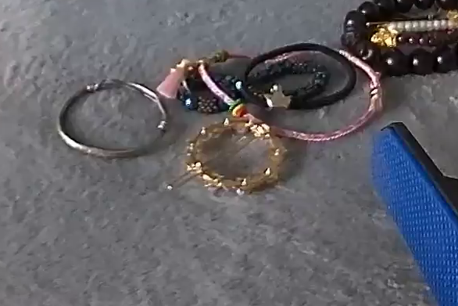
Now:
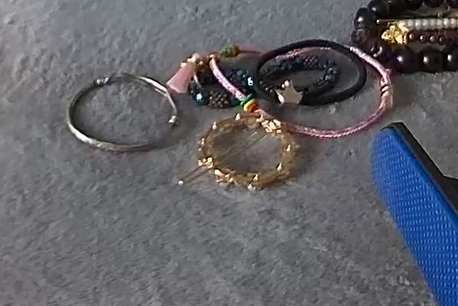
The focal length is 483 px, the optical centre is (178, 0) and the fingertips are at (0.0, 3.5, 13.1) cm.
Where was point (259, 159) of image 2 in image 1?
[248, 163]
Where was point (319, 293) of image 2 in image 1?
[307, 296]
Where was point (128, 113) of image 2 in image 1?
[118, 118]
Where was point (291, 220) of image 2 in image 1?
[280, 223]
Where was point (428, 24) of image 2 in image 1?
[418, 26]
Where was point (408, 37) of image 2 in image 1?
[397, 39]
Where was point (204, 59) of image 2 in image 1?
[193, 64]
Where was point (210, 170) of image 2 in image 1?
[199, 174]
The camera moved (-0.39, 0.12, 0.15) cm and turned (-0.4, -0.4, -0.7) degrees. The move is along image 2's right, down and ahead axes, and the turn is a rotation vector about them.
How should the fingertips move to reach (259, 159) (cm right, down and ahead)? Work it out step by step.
In image 1: (248, 163)
Lens distortion: too large to triangulate
Estimated depth ≈ 18.2 cm
Right of the camera ≈ 3.2 cm
Down from the camera ≈ 6.3 cm
From the fingertips = (right, down, depth) − fingertips = (3.2, 6.3, 18.2) − (0.0, 3.5, 13.1) = (3.2, 2.8, 5.1) cm
If I closed now, would that point be between the fingertips? no
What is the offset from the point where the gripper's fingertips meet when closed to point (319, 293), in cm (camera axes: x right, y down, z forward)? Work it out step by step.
In image 1: (307, 296)
Lens distortion: too large to triangulate
Estimated depth ≈ 12.7 cm
Right of the camera ≈ 4.4 cm
Down from the camera ≈ 9.2 cm
From the fingertips = (right, down, depth) − fingertips = (4.4, 9.2, 12.7) − (0.0, 3.5, 13.1) = (4.4, 5.7, -0.4) cm
If I closed now, would that point be between the fingertips? no
